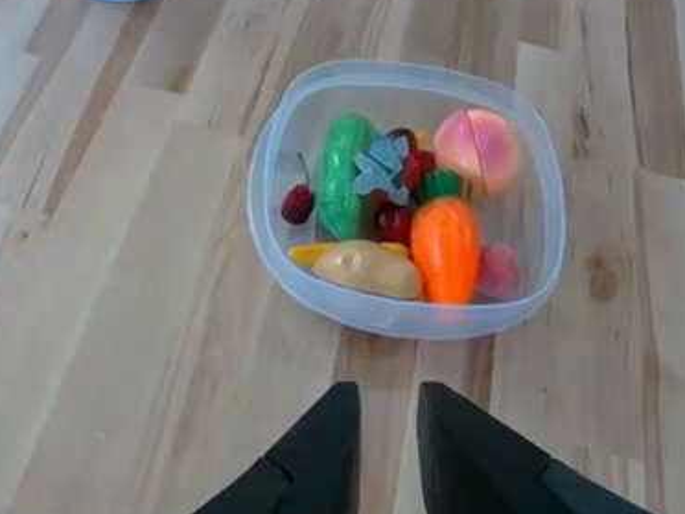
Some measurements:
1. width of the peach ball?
2.2 inches.
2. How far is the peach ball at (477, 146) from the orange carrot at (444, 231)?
2.4 inches.
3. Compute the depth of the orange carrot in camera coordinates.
12.4 inches.
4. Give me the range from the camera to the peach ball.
13.4 inches.
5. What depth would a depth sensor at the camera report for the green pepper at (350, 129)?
13.7 inches.
